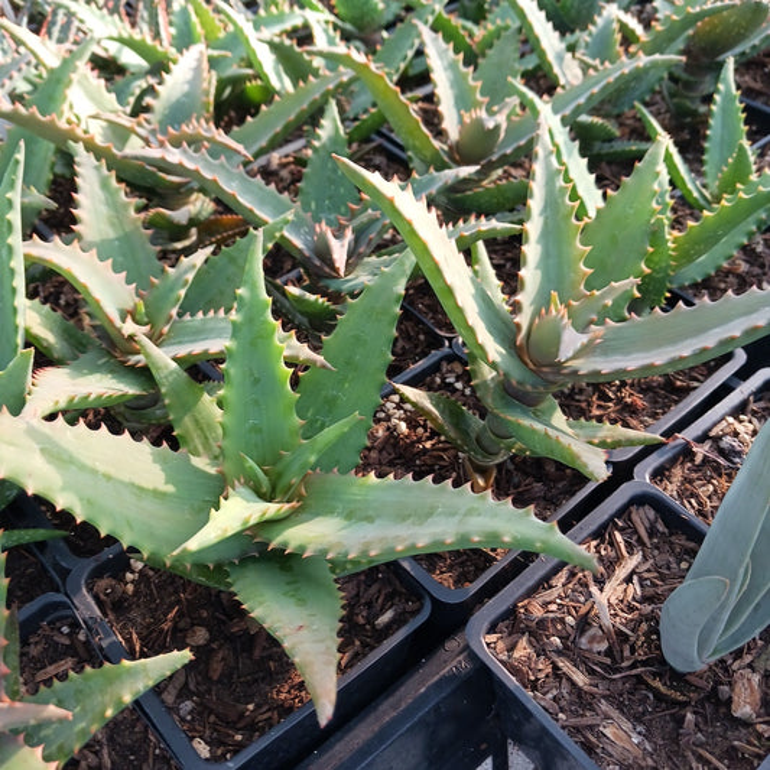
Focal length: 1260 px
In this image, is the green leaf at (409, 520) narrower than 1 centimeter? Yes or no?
No
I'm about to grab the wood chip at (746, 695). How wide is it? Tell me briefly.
Looks like 1 centimeter.
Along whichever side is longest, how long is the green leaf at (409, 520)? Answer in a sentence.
My estimate is 11 centimeters.
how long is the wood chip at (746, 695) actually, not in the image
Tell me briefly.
2 centimeters end to end.
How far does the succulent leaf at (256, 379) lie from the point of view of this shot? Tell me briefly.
Somewhere near 43 centimeters.
